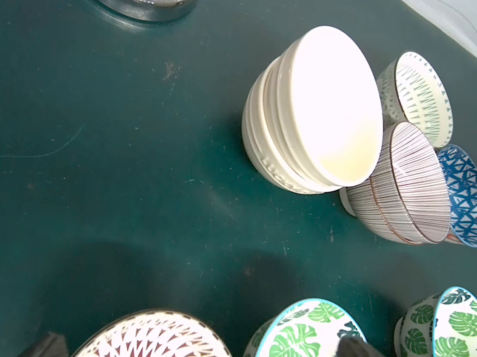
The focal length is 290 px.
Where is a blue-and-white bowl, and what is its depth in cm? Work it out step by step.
Pixel: (468, 233)
Edges: (461, 147), (469, 246)
Span in the image = √((469 − 461)² + (246 − 147)²) = 99 px
Actual span ≈ 11.2 cm
Distance = focal length × actual span ÷ span in the image = 290 × 11.2 ÷ 99 = 32.8 cm
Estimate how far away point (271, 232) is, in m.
0.266
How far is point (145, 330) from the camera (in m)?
0.173
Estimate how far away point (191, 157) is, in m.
0.245
